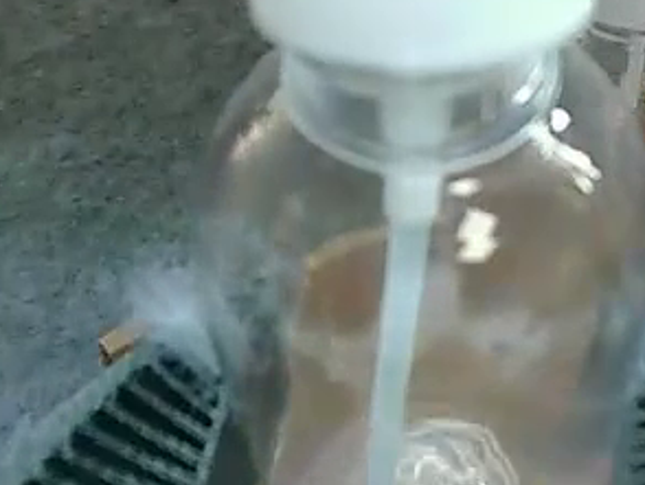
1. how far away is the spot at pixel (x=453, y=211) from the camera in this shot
approximately 3.5 inches
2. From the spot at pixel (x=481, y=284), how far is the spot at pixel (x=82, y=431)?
approximately 1.6 inches
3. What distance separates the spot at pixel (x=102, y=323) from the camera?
approximately 11.2 inches
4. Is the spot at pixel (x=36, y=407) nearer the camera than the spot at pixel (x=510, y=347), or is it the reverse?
the spot at pixel (x=510, y=347)
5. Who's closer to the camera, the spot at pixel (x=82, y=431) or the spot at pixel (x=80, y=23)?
the spot at pixel (x=82, y=431)
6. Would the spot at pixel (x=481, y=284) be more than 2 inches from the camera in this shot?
yes
